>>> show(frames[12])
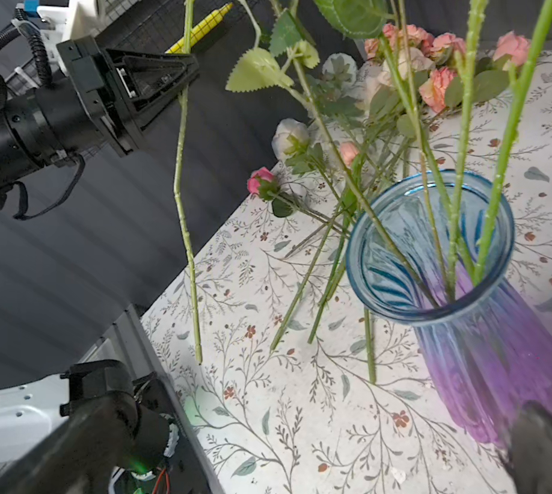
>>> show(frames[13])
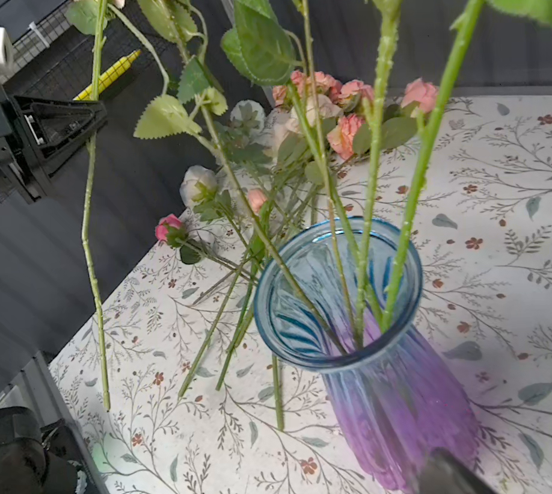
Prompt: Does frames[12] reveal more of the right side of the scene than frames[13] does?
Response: no

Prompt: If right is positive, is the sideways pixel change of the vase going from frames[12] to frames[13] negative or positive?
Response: negative

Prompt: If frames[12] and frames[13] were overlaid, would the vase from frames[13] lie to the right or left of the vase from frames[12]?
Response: left

